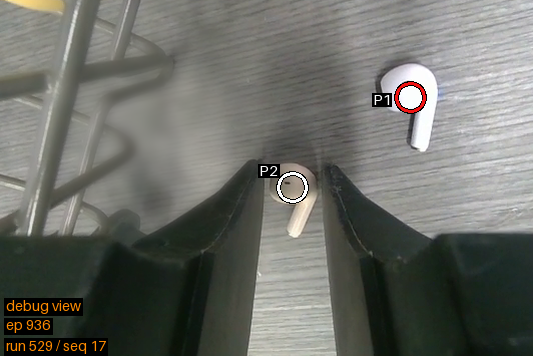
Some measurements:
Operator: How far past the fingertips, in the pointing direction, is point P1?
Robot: approximately 0.3 in
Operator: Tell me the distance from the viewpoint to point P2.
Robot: approximately 5.8 in
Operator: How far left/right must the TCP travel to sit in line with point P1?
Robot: right: 1.5 in
